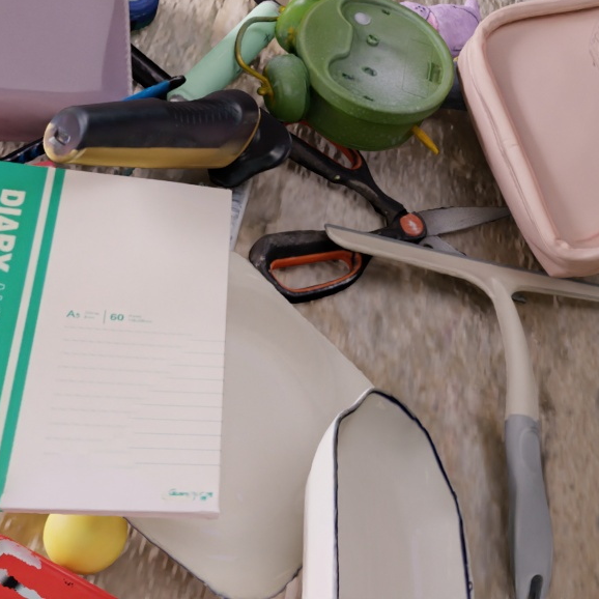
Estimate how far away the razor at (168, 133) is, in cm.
58.1
